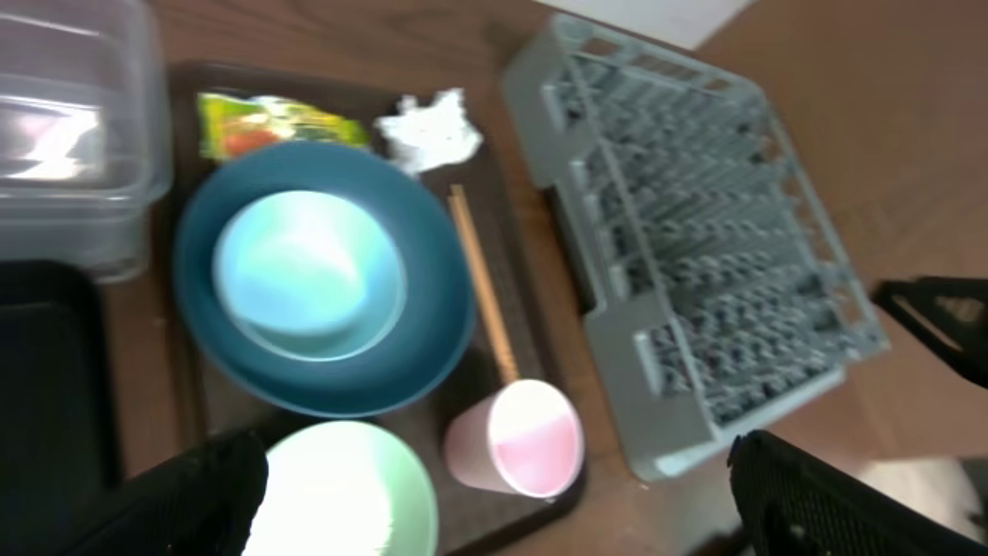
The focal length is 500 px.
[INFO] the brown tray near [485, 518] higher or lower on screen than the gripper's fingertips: lower
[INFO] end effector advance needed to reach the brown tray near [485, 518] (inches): 7.7
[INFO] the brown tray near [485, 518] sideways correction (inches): left: 0.4
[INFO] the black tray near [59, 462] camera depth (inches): 10.3
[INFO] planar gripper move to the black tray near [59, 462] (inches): left: 9.1; down: 5.1
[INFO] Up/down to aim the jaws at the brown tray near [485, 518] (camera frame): down
